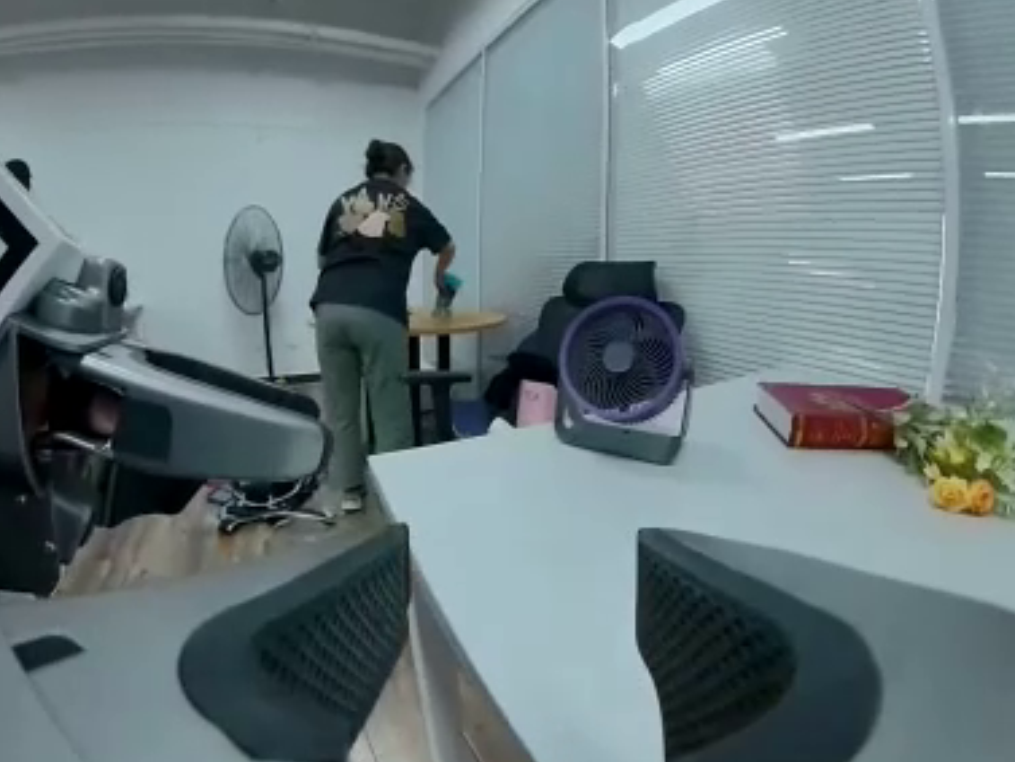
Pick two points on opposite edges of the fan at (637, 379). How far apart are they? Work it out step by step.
Real size ≈ 15.6 cm
Endpoints: (559, 373), (688, 384)
Size in pixels = √((688 − 559)² + (384 − 373)²) = 129 px
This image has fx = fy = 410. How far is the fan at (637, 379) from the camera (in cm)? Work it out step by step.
Depth = focal length × real size ÷ size in pixels = 410 × 15.6 ÷ 129 = 49.6 cm
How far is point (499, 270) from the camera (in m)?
2.301
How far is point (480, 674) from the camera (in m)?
0.194
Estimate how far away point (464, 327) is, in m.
1.870
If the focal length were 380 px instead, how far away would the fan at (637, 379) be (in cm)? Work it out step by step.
Depth = focal length × real size ÷ size in pixels = 380 × 15.6 ÷ 129 = 46.0 cm
